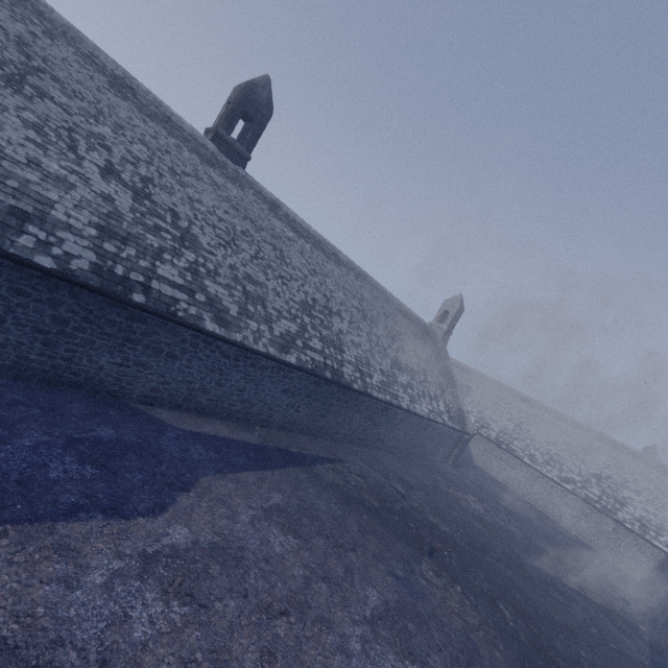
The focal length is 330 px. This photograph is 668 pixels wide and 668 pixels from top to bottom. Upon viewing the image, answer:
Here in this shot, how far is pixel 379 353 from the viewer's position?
19281 millimetres

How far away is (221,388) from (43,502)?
6.13 meters

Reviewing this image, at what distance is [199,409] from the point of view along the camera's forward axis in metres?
11.4

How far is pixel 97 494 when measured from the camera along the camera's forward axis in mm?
6320

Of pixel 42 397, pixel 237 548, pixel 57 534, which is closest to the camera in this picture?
pixel 57 534

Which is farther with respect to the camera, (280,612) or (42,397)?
(42,397)

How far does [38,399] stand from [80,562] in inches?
183

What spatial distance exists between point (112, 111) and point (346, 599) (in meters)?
15.5

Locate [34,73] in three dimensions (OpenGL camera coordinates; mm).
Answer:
(-8212, 7151, -9172)

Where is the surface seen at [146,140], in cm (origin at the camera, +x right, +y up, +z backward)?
(-651, 673, -1161)

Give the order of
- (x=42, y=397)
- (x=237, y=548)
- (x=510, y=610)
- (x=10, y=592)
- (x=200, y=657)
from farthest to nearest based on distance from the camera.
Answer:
(x=510, y=610), (x=42, y=397), (x=237, y=548), (x=200, y=657), (x=10, y=592)

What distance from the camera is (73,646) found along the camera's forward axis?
13.5 ft

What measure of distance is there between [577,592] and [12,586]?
20.7 m

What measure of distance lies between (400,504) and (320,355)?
695cm

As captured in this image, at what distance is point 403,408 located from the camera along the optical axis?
62.4 feet

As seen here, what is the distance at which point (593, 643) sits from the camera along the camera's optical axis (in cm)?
1150

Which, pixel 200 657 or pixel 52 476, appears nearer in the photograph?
pixel 200 657

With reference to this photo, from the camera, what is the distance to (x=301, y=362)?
13297 millimetres

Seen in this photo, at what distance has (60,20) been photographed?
1052 centimetres

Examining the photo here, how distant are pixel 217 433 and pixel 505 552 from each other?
13.9 metres

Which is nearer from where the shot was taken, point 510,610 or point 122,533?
point 122,533

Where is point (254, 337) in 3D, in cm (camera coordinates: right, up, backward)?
(-282, -13, -1178)

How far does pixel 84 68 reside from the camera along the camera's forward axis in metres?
10.7
